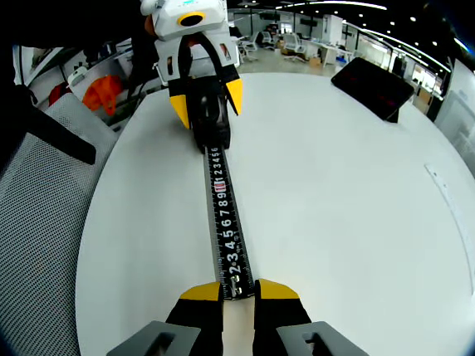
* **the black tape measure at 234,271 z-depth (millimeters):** 119
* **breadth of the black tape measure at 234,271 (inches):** 1
